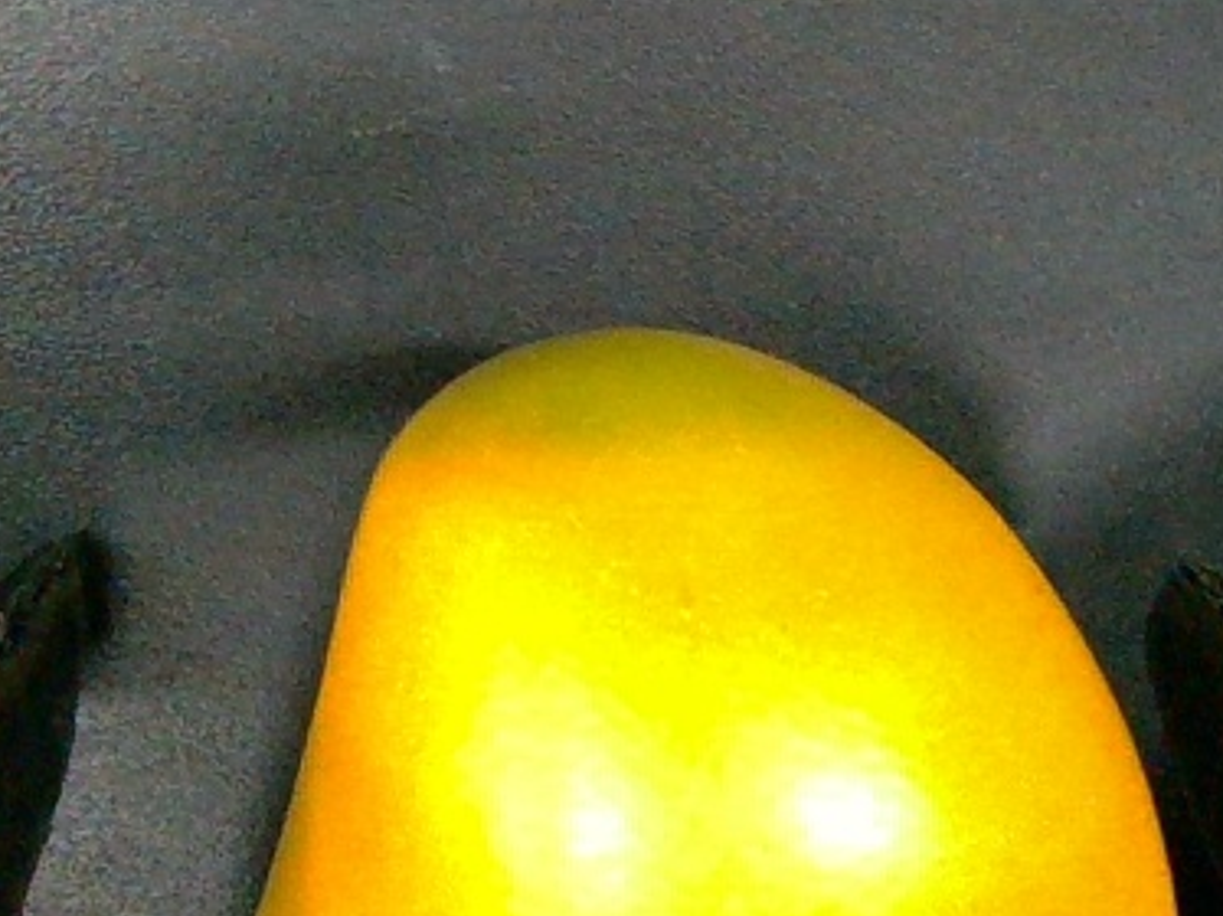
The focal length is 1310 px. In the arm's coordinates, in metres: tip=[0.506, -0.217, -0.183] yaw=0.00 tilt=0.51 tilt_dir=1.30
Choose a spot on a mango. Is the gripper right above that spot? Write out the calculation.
Mango: pixel (704, 790)
Spot straight below the gripper: (609, 602)
Error right in the image ≈ -0.004 m
Error up in the image ≈ 0.000 m
Image right, in the arm's axes = (cos(yaw), sin(yaw)) = (cos(0.00), sin(0.00)) = (1.000, 0.000)
Image up, in the arm's axes = (-sin(yaw), cos(yaw)) = (0.000, 1.000)
Move = error right × image right + error up × image up = -0.004 × (1.000, 0.000) + 0.000 × (0.000, 1.000) = (-0.004, 0.000) m
New position = tip + move = (0.506, -0.217) + (-0.004, 0.000) = (0.502, -0.217) m
Length of the move = √((-0.004)² + 0.000²) = 0.004 m
Lined up (within 0.02 m)? 0.004 < 0.02, so yes
